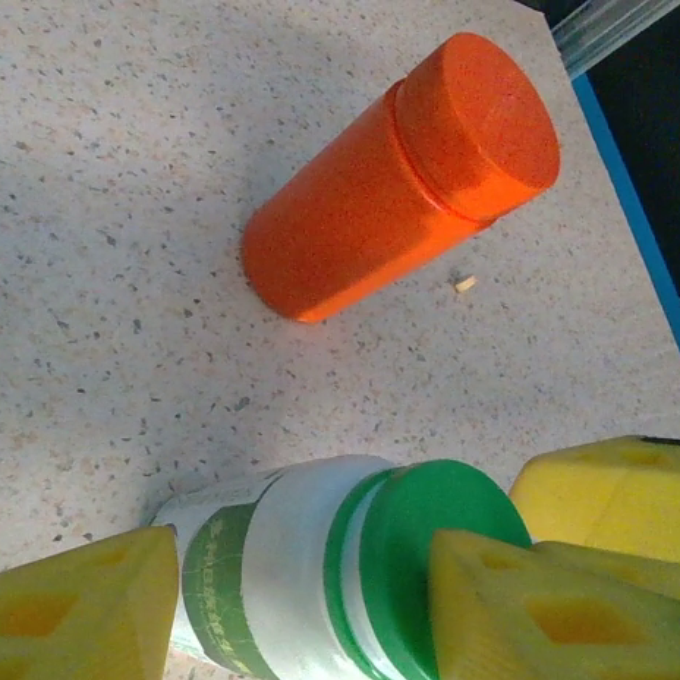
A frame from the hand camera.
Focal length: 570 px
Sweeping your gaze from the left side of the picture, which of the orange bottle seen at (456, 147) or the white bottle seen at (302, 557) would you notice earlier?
the white bottle
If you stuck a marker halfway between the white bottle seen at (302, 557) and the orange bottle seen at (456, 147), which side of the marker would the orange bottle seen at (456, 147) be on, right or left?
right
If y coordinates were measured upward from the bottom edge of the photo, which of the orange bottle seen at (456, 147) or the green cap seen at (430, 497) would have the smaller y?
the green cap
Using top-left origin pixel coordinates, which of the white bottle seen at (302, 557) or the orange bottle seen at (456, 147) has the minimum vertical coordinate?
the orange bottle
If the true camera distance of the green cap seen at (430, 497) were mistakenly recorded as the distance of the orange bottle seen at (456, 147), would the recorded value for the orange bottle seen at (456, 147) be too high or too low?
too low
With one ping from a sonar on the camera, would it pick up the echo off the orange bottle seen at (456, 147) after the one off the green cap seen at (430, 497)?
yes
